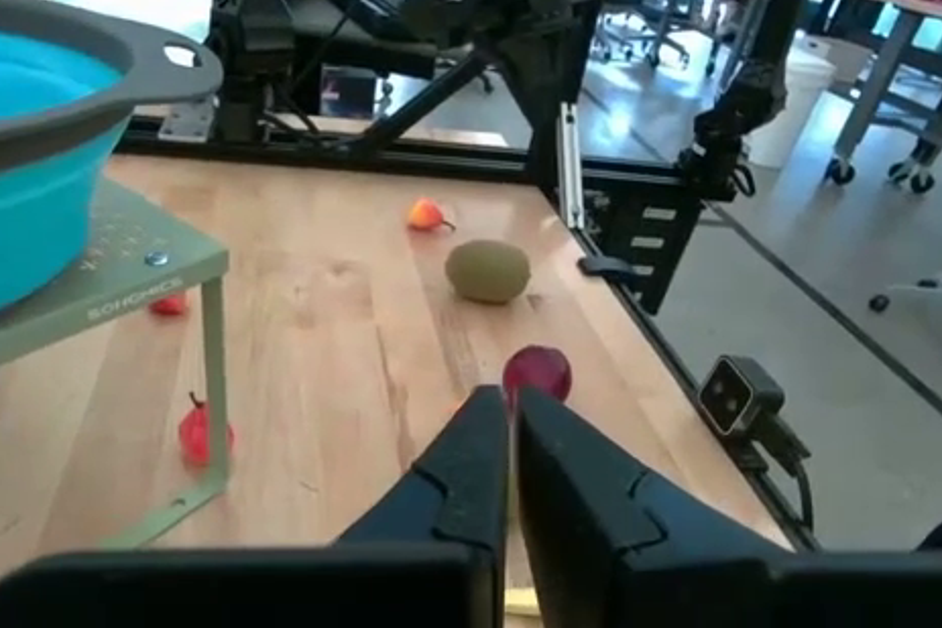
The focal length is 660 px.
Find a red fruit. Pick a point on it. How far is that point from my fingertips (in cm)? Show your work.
Where the fingertips would meet: pixel (503, 408), depth ≈ 11.0 cm
Red fruit: pixel (540, 368), depth ≈ 43.8 cm
Forward = object depth - fingertip depth = 43.8 - 11.0 = 32.8 cm
Right of the fingertips ≈ 5.5 cm
Down from the fingertips ≈ 3.1 cm
Total distance = sqrt(forward^2 + right^2 + down^2) = sqrt(32.8^2 + 5.5^2 + 3.1^2) = 33.4 cm
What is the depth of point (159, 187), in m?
0.65
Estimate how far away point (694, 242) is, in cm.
274.9
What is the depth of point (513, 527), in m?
0.36
